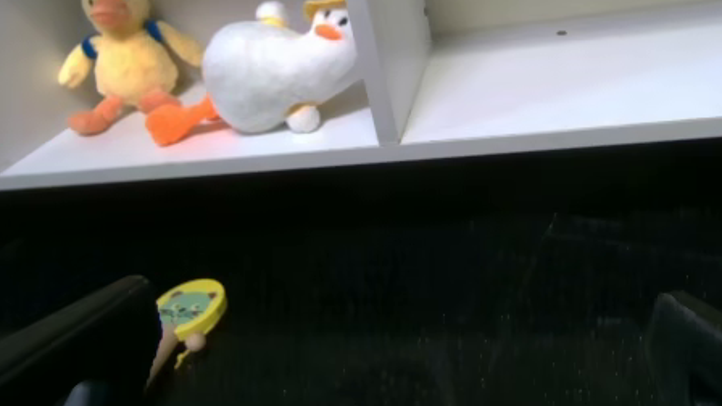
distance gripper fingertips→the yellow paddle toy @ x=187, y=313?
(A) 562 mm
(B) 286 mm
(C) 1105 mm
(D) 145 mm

(B) 286 mm

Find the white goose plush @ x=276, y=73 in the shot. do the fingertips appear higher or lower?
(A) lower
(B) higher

(A) lower

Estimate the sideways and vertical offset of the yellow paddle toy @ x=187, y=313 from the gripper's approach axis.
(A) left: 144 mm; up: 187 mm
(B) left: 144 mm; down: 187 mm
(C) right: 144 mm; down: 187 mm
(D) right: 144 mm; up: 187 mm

(B) left: 144 mm; down: 187 mm

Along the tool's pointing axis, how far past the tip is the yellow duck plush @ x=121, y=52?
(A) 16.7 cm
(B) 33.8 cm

(B) 33.8 cm

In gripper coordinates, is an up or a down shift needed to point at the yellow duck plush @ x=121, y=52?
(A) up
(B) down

(B) down

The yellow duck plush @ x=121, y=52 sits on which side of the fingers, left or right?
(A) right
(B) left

(B) left

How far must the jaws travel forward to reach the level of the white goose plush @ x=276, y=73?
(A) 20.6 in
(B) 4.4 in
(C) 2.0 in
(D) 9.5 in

(D) 9.5 in

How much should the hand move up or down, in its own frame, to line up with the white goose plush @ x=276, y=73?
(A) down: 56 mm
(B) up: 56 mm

(A) down: 56 mm

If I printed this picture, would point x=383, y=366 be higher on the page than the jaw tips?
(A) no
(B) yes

(A) no

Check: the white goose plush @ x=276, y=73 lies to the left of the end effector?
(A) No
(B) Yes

(B) Yes

